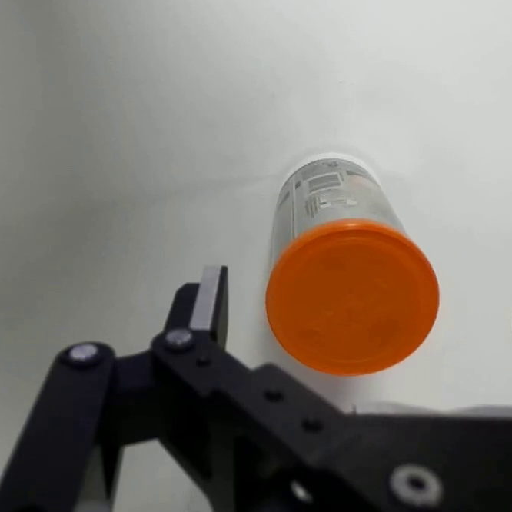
Measure the width of the orange lid at [351, 295] from the image.
[a] 5 inches
[b] 2 inches
[c] 3 inches

[c]

how far away is the orange lid at [351, 295] from the camera in this shot
[a] 3 inches
[b] 9 inches
[c] 6 inches

[b]

